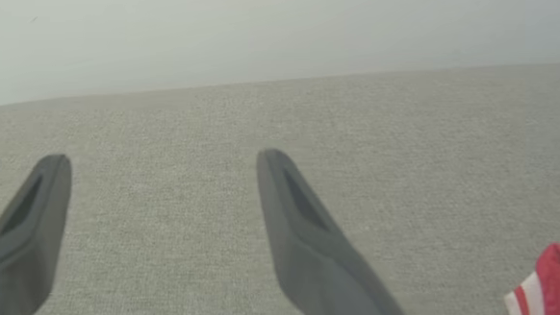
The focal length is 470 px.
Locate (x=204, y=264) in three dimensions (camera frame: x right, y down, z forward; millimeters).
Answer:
(-43, 61, 269)

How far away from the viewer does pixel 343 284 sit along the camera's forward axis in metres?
0.074

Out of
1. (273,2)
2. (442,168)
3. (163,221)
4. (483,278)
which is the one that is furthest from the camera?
(273,2)

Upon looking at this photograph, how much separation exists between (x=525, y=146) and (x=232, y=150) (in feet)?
0.675

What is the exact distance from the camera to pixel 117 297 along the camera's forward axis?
0.816 ft

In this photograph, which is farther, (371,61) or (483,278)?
(371,61)

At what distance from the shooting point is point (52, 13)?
0.632 m

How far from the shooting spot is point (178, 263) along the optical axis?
0.886 feet

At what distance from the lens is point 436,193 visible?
0.319 metres

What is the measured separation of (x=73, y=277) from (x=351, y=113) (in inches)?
10.23

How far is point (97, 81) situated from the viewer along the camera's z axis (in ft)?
2.276

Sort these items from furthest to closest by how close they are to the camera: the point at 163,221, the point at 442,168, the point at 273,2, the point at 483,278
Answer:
1. the point at 273,2
2. the point at 442,168
3. the point at 163,221
4. the point at 483,278

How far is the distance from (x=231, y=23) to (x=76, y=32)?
23.3 cm

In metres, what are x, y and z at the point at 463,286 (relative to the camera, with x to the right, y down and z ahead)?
(0.090, 0.064, 0.258)

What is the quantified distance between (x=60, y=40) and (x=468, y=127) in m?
0.562

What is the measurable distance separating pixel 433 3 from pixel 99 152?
485mm

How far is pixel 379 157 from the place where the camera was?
0.353 meters

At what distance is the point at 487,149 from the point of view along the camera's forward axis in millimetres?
358

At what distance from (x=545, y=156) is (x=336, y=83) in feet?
0.637

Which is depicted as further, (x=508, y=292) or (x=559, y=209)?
(x=559, y=209)

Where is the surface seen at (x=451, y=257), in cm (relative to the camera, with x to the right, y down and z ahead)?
(9.0, 5.3, 27.4)

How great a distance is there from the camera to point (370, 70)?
0.695 meters

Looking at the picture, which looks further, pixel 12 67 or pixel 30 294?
pixel 12 67
